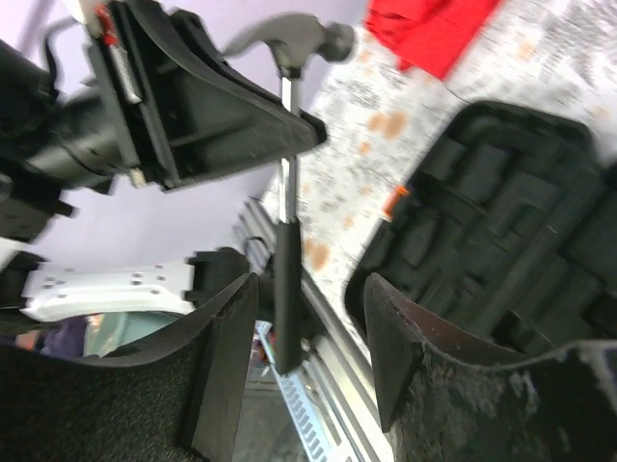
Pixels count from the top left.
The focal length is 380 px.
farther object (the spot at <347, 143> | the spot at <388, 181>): the spot at <347, 143>
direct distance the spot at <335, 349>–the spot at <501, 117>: 0.31 meters
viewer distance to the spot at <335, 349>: 0.45 meters
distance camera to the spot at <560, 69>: 0.32 meters
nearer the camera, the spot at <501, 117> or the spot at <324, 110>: the spot at <501, 117>
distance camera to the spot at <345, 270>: 0.48 meters
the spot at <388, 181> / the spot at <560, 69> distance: 0.20 meters
